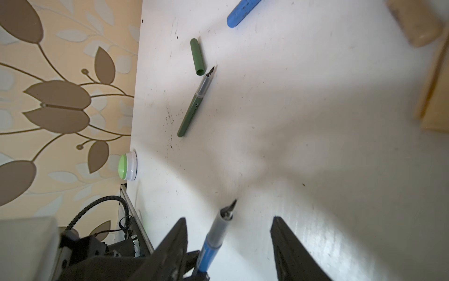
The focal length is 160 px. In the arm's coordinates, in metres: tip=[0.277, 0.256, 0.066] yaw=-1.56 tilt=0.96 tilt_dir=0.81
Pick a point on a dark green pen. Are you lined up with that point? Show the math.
Dark green pen: at (206, 81)
Spot straight below the gripper: (228, 226)
Offset right in the picture ≈ -0.091 m
Offset up in the picture ≈ 0.135 m
Picture right, in the arm's axes = (cos(yaw), sin(yaw)) = (cos(-1.56), sin(-1.56)) = (0.011, -1.000)
Picture up, in the arm's axes = (-sin(yaw), cos(yaw)) = (1.000, 0.011)
Move = offset right * picture right + offset up * picture up = -0.091 * (0.011, -1.000) + 0.135 * (1.000, 0.011) = (0.134, 0.092) m
Goal = tip + move = (0.277, 0.256) + (0.134, 0.092) = (0.411, 0.348) m
Distance to move = sqrt(0.134^2 + 0.092^2) = 0.163 m
Lined up (within 0.02 m)? 0.163 >= 0.02, so no
